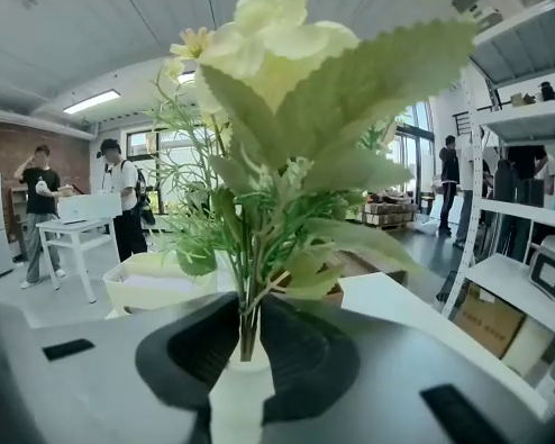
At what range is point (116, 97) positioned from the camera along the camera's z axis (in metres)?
1.425

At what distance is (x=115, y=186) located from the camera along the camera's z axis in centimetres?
131.0

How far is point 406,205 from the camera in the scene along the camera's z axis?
2.742 metres

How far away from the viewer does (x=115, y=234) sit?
1.386m

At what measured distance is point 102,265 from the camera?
1606 mm

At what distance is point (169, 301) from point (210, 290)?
0.235 ft

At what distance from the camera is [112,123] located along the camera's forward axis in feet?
8.357

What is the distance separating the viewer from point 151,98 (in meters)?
2.187

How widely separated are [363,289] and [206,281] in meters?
0.436

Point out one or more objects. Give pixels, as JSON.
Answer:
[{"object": "white vase", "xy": [242, 392]}]

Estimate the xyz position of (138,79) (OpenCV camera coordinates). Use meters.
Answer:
(-2.054, -2.208, 1.557)

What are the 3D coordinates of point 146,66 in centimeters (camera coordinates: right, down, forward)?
(-172.8, -215.8, 136.7)

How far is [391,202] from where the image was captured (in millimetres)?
2840
